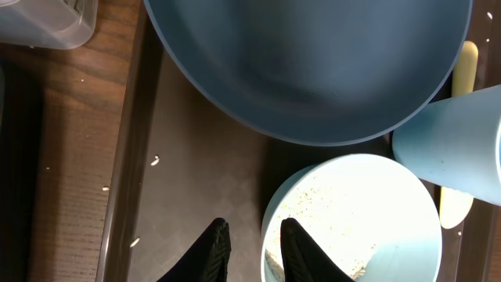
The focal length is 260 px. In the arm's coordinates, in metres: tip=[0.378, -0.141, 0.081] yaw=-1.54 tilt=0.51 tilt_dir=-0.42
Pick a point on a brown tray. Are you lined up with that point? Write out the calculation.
Brown tray: at (220, 172)
Spot straight below the gripper: (221, 188)
Gap right in the picture ≈ -0.002 m
Gap up in the picture ≈ 0.011 m
Picture right, in the arm's axes = (cos(yaw), sin(yaw)) = (cos(-1.54), sin(-1.54)) = (0.031, -1.000)
Picture up, in the arm's axes = (-sin(yaw), cos(yaw)) = (1.000, 0.031)
Move = gap right × picture right + gap up × picture up = -0.002 × (0.031, -1.000) + 0.011 × (1.000, 0.031) = (0.011, 0.002) m
New position = tip + move = (0.378, -0.141) + (0.011, 0.002) = (0.389, -0.139) m
Distance to move = √(0.011² + 0.002²) = 0.011 m
Lined up (within 0.02 m)? 0.011 < 0.02, so yes
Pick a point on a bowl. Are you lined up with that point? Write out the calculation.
Bowl: at (395, 207)
Spot straight below the gripper: (221, 188)
Gap right in the picture ≈ 0.118 m
Gap up in the picture ≈ -0.012 m
Picture right, in the arm's axes = (cos(yaw), sin(yaw)) = (cos(-1.54), sin(-1.54)) = (0.031, -1.000)
Picture up, in the arm's axes = (-sin(yaw), cos(yaw)) = (1.000, 0.031)
Move = gap right × picture right + gap up × picture up = 0.118 × (0.031, -1.000) + (-0.012) × (1.000, 0.031) = (-0.008, -0.118) m
New position = tip + move = (0.378, -0.141) + (-0.008, -0.118) = (0.370, -0.259) m
Distance to move = √((-0.008)² + (-0.118)²) = 0.118 m
Lined up (within 0.02 m)? 0.118 ≥ 0.02, so no
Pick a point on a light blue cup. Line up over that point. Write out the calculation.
Light blue cup: at (446, 141)
Spot straight below the gripper: (221, 188)
Gap right in the picture ≈ 0.127 m
Gap up in the picture ≈ 0.035 m
Picture right, in the arm's axes = (cos(yaw), sin(yaw)) = (cos(-1.54), sin(-1.54)) = (0.031, -1.000)
Picture up, in the arm's axes = (-sin(yaw), cos(yaw)) = (1.000, 0.031)
Move = gap right × picture right + gap up × picture up = 0.127 × (0.031, -1.000) + 0.035 × (1.000, 0.031) = (0.039, -0.126) m
New position = tip + move = (0.378, -0.141) + (0.039, -0.126) = (0.417, -0.267) m
Distance to move = √(0.039² + (-0.126)²) = 0.132 m
Already lined up (within 0.02 m)? 0.132 ≥ 0.02, so no
